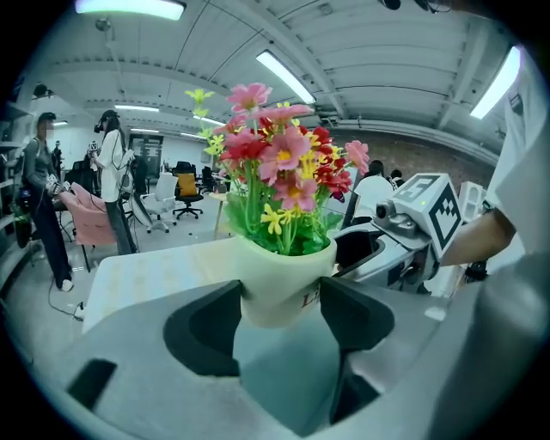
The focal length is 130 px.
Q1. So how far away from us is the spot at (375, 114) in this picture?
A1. I'd say 6.5 feet.

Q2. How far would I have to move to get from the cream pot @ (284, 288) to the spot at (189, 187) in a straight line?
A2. Straight line: 10.2 feet.

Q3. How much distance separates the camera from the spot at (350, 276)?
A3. Roughly 0.3 feet.

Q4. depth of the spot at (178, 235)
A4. Close to 5.6 feet.

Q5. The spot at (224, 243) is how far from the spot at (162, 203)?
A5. Roughly 6.4 feet.

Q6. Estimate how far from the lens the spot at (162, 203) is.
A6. Around 5.1 feet.

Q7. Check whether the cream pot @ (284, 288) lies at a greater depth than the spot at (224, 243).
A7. No.

